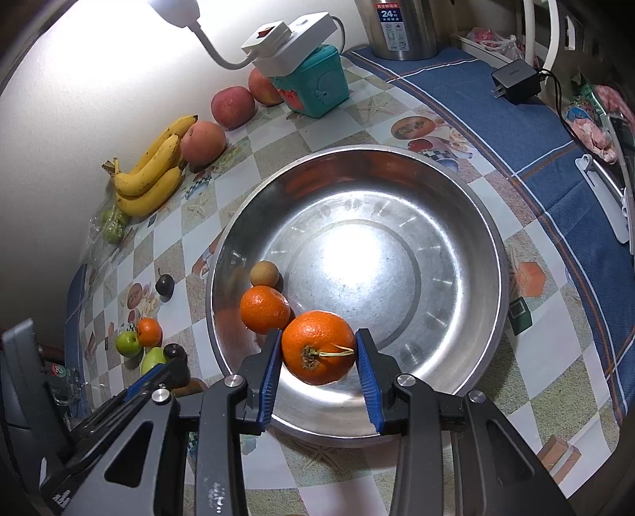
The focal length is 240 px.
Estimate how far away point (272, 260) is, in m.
0.225
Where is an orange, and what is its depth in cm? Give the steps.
Location: (318, 341)
Edges: (281, 347), (355, 347)
Span in the image = 355 − 281 = 74 px
Real span ≈ 3.3 cm
Depth = focal length × real span ÷ span in the image = 240 × 3.3 ÷ 74 = 10.7 cm
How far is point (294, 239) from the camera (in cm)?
22.4
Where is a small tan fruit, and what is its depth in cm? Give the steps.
Location: (265, 273)
Edges: (250, 272), (279, 274)
Span in the image = √((279 − 250)² + (274 − 272)²) = 29 px
Real span ≈ 2.5 cm
Depth = focal length × real span ÷ span in the image = 240 × 2.5 ÷ 29 = 20.7 cm
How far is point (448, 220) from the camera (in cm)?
16.8
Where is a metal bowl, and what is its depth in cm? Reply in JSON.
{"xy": [373, 235], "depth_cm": 19.8}
